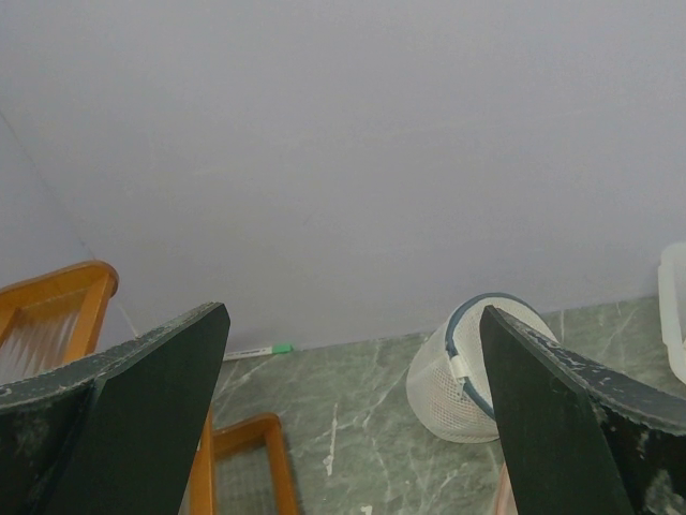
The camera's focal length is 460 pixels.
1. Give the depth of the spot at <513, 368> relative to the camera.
Maybe 11.1 centimetres.
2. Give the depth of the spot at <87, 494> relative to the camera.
Maybe 7.9 centimetres.
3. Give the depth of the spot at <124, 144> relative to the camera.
Maybe 59.8 centimetres.
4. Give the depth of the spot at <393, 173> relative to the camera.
Maybe 59.8 centimetres.
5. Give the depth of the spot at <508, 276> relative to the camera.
Maybe 66.5 centimetres.
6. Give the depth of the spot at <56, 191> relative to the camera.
Maybe 63.3 centimetres.
